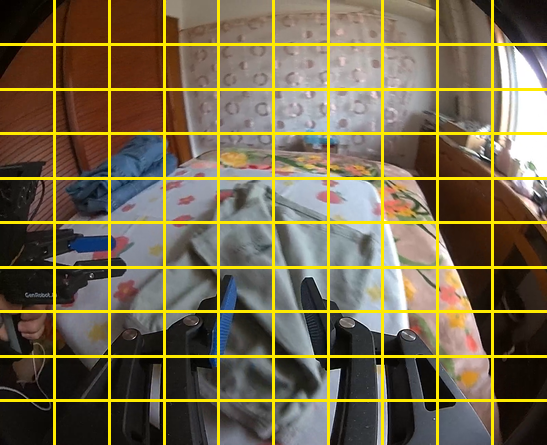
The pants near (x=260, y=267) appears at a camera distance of 0.20 m.
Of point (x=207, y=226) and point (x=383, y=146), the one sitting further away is point (x=383, y=146).
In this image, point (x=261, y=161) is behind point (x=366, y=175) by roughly 0.21 m.
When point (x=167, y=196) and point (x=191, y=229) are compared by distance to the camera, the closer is point (x=191, y=229).
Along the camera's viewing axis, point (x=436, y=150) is 1.24 m out.
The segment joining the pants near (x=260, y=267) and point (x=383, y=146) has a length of 2.03 m.
